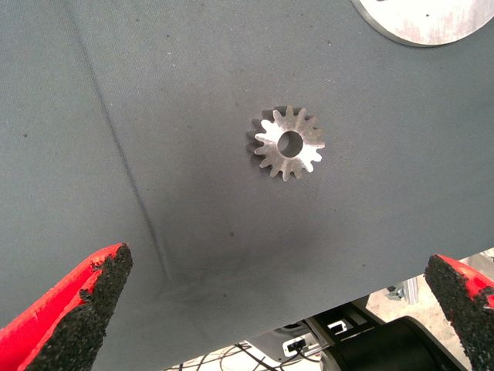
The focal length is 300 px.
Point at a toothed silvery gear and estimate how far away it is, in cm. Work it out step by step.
Pixel: (290, 158)
Edge pixels: (254, 152), (321, 134)
Apparent size = √((321 − 254)² + (152 − 134)²) = 69 px
Actual size ≈ 3.8 cm
Depth = focal length × actual size ÷ apparent size = 300 × 3.8 ÷ 69 = 16.5 cm
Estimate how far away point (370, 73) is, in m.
0.19
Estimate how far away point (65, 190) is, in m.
0.16
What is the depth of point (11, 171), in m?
0.16
